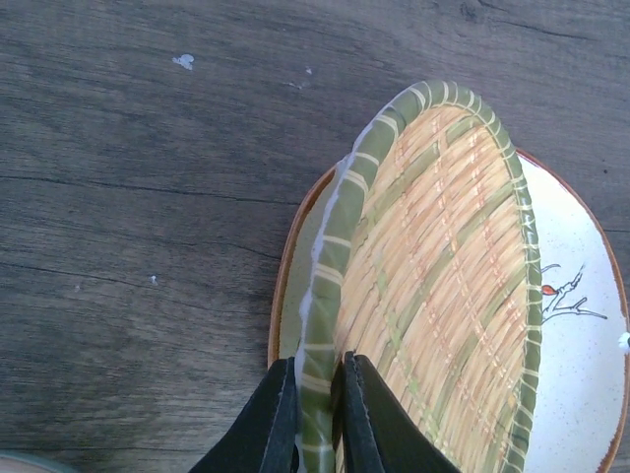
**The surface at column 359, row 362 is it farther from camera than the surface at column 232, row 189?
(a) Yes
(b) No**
b

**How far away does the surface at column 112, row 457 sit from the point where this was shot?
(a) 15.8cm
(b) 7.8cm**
a

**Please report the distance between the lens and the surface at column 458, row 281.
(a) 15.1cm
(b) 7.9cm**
a

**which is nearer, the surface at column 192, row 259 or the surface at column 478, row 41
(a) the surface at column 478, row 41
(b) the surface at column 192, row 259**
b

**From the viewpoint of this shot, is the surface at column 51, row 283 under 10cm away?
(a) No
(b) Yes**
a

